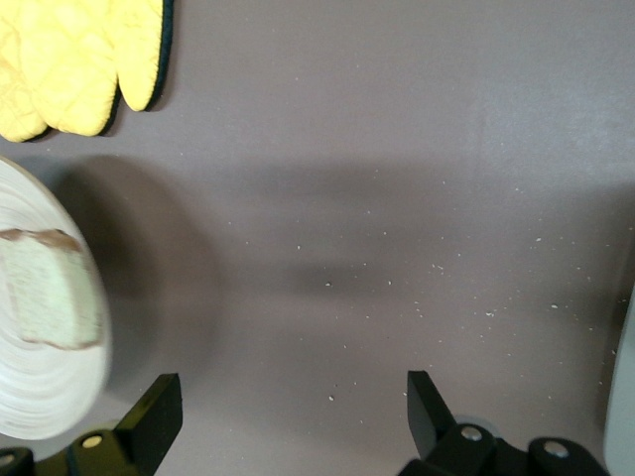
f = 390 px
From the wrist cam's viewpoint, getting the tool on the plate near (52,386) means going down.
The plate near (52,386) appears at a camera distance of 41 cm.
